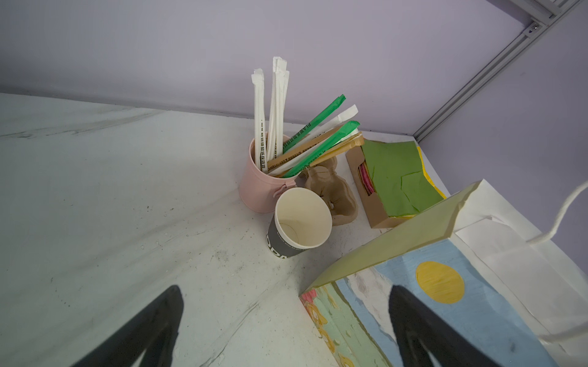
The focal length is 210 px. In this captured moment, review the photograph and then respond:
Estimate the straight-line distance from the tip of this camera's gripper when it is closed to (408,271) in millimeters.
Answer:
124

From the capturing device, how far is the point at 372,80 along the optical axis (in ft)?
1.817

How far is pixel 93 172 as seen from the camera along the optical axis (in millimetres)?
339

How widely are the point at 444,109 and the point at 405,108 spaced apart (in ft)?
0.516

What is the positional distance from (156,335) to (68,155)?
0.419 meters

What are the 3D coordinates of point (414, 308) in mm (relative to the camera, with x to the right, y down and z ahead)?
(47, 45, 78)

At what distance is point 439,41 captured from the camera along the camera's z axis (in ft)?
1.650

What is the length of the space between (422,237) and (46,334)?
1.343 feet

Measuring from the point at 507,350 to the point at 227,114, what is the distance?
560 millimetres

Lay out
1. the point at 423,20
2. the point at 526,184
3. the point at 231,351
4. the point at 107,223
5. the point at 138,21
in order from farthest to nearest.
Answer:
the point at 526,184, the point at 423,20, the point at 138,21, the point at 107,223, the point at 231,351

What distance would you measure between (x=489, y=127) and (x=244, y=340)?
2.690 ft

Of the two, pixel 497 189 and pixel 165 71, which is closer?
pixel 165 71

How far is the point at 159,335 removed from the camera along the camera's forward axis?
79 mm

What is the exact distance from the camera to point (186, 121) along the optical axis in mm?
454

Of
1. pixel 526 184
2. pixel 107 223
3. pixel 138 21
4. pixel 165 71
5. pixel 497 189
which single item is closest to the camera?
pixel 107 223

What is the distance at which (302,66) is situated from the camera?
1.567ft

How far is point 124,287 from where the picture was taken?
27.8cm

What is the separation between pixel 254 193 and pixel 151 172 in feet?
0.623

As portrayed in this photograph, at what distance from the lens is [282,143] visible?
1.178 ft

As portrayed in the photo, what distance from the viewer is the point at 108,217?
1.028ft

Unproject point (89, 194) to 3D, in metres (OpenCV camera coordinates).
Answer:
(-0.309, 0.021, 0.320)

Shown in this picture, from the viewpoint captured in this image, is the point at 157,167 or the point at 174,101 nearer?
the point at 157,167

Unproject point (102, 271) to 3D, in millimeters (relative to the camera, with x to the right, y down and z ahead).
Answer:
(-251, 115, 279)

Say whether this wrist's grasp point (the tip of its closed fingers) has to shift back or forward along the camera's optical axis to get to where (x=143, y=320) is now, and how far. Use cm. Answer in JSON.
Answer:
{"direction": "back", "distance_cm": 2.2}

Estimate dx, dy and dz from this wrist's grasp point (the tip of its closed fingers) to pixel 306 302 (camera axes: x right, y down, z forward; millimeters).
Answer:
(30, 129, 234)

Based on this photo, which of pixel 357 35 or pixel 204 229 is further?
pixel 357 35

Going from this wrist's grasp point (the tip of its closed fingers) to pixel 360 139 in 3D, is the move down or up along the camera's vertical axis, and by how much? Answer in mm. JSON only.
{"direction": "up", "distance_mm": 103}
